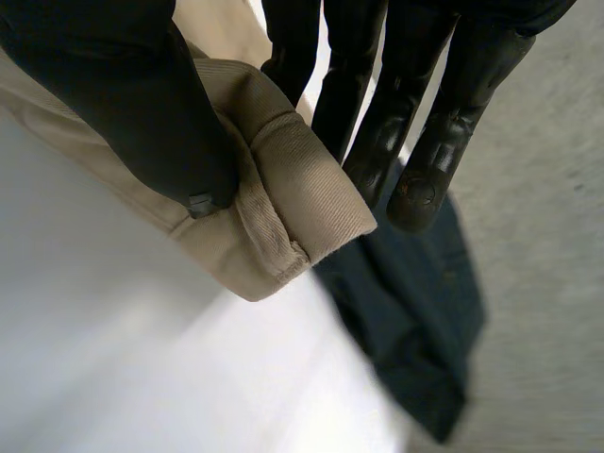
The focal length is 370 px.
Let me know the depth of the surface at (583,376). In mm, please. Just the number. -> 681
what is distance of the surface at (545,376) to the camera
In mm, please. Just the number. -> 712
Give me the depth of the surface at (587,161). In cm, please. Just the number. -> 54.6
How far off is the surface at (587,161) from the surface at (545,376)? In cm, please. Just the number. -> 42.4
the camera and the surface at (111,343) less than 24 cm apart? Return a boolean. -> true
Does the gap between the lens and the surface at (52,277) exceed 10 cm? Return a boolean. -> true
